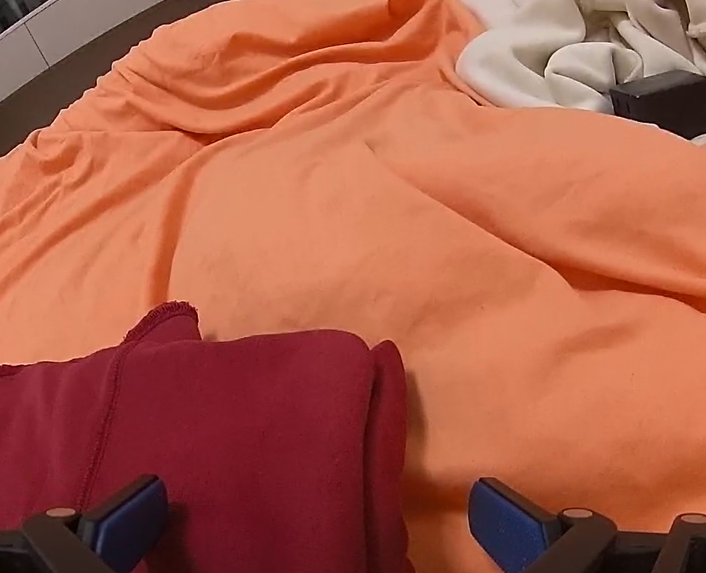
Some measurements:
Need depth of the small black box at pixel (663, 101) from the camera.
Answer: 0.289 m.
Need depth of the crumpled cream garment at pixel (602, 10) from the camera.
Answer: 0.361 m.
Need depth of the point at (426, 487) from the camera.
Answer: 0.165 m.
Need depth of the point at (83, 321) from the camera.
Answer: 0.373 m.
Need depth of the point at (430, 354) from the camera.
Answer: 0.204 m.
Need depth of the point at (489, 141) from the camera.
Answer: 0.267 m.
